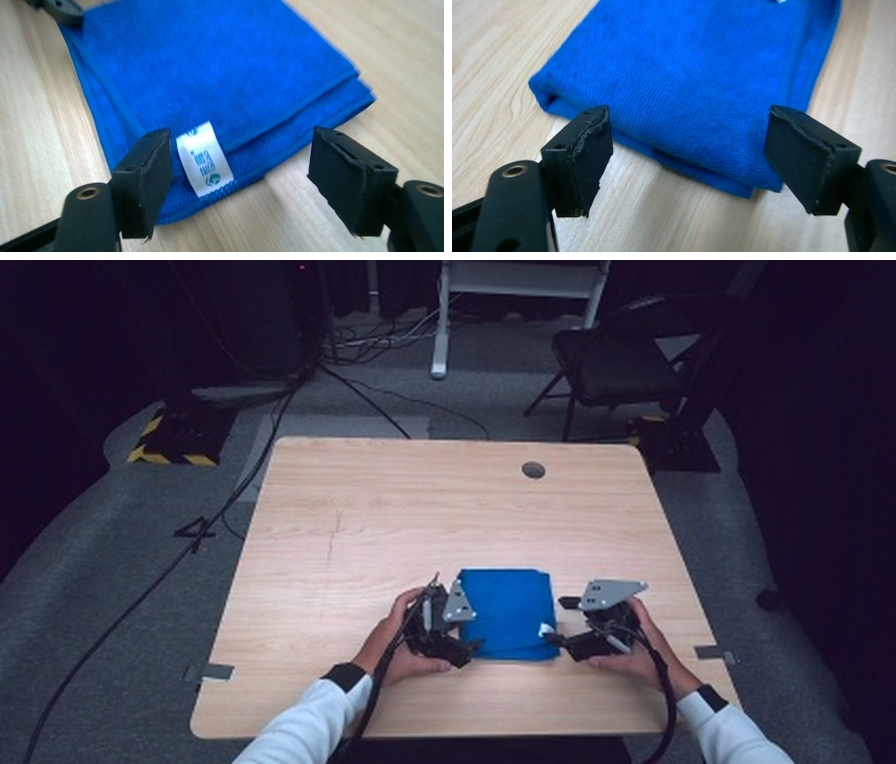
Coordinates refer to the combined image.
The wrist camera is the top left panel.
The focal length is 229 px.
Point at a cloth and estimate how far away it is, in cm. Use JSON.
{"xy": [210, 78], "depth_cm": 14.2}
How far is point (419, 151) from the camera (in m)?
0.141
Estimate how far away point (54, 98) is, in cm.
14.5
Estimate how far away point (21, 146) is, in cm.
12.9
